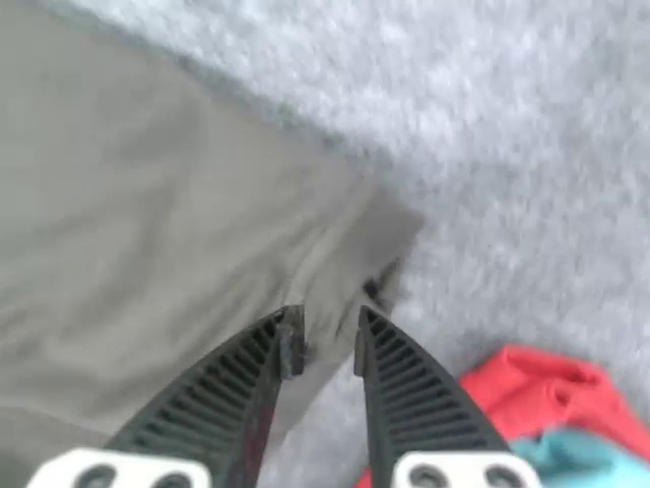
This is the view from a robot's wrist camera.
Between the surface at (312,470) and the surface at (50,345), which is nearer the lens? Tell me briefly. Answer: Going with the surface at (50,345).
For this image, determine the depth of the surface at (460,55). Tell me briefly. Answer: 15.5 cm, roughly.
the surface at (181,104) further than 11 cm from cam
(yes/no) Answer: yes
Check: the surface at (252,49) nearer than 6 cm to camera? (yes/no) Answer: no
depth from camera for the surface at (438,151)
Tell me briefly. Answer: That's 16.5 cm.
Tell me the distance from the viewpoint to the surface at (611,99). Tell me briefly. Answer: Somewhere near 16.3 cm.
